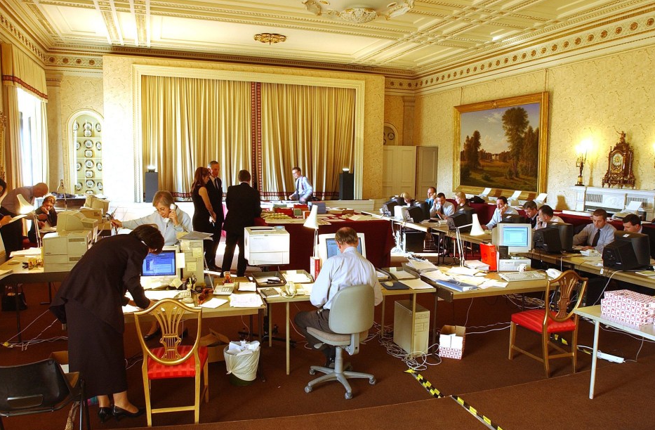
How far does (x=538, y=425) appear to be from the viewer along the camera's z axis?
3515 mm

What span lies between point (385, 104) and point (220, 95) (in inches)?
202

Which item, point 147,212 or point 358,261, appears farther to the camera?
point 147,212

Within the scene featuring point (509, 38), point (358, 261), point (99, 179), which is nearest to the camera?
point (358, 261)

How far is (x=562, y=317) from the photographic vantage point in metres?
4.50

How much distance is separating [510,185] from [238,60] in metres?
7.76

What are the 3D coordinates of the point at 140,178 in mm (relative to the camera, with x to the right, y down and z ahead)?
(-4664, -921, 12067)

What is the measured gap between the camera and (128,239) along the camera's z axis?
335cm

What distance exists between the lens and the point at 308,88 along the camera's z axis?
1351cm

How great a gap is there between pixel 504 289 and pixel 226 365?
2.76 meters

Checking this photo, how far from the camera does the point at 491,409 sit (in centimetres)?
371

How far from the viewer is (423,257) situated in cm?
957

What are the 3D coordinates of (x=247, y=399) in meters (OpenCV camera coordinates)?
(-0.65, 1.49, 3.91)

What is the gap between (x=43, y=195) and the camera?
24.7 ft

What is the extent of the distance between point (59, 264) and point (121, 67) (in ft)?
27.8

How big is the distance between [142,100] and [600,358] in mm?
11268

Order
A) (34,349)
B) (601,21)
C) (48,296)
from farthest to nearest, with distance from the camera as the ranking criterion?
(601,21), (48,296), (34,349)

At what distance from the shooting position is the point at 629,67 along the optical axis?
28.4ft

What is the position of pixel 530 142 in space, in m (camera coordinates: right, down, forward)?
(4.56, -1.62, 10.81)

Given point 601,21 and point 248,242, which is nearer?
point 248,242

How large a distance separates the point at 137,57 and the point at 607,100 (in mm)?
10514

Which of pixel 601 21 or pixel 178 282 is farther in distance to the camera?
pixel 601 21

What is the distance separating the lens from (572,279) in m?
4.33
